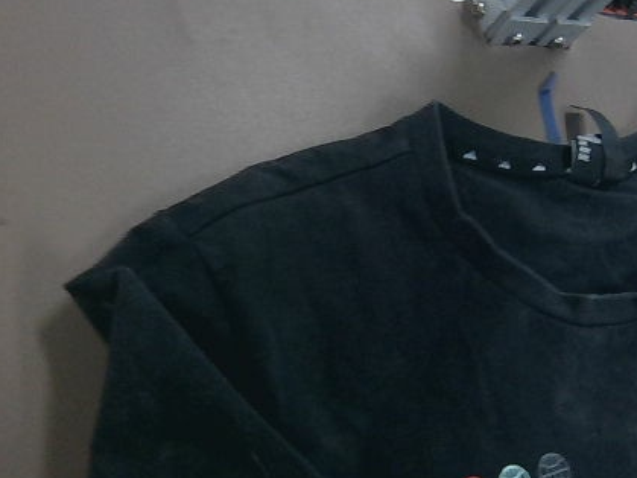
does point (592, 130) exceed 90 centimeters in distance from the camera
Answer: No.
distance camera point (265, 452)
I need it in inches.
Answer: Roughly 10.1 inches.
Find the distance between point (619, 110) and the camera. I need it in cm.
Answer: Roughly 42.5 centimeters from the viewpoint.
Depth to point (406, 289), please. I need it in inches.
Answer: 12.3 inches or so.
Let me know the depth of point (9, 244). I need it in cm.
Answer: 26.6 centimeters, roughly.
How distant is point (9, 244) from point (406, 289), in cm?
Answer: 15.8 centimeters
